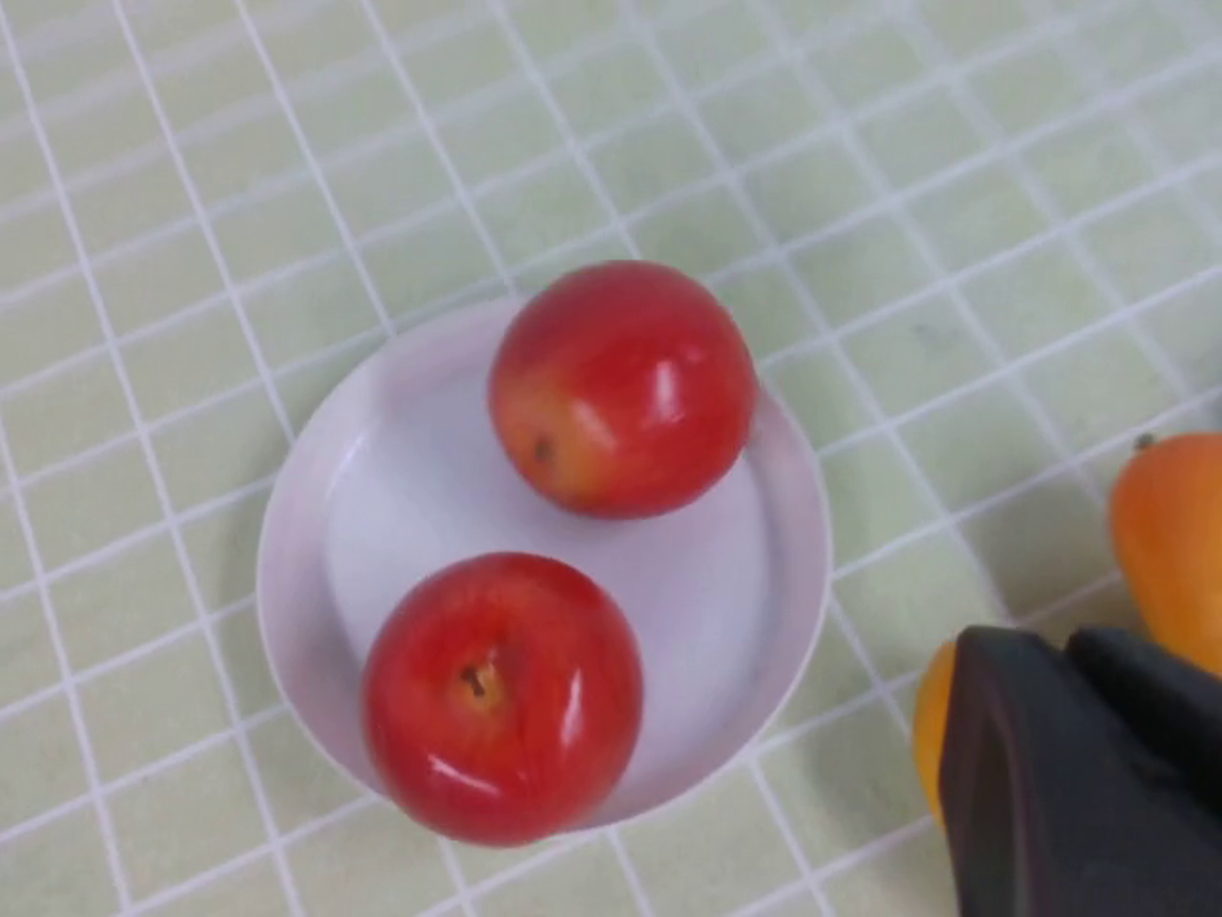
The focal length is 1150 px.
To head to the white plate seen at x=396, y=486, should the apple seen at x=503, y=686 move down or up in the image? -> up
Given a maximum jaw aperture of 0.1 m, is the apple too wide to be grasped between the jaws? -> no
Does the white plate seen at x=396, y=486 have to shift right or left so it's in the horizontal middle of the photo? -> right
